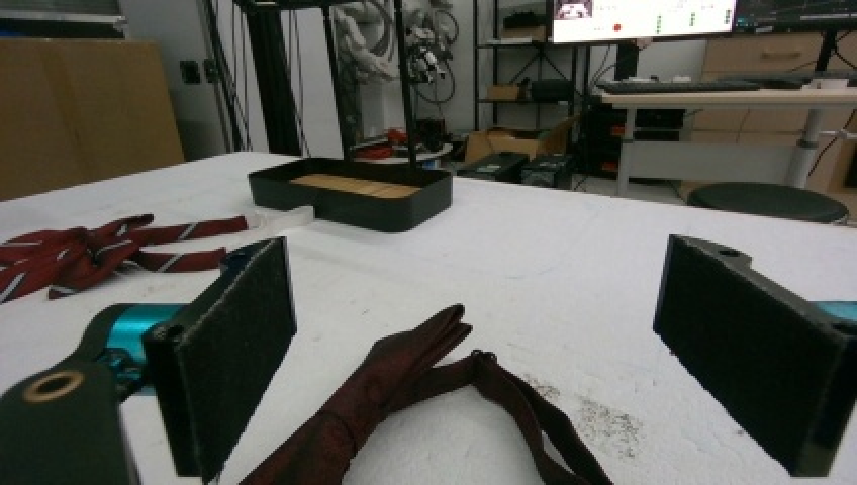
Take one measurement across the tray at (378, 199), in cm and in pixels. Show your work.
Physical span: about 20.2 cm
Edges: (250, 186), (450, 202)
Span in the image = sqrt((450 - 250)^2 + (202 - 186)^2) = 201 px
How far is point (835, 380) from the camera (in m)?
0.061
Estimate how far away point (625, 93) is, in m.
1.338
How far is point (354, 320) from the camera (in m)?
0.244
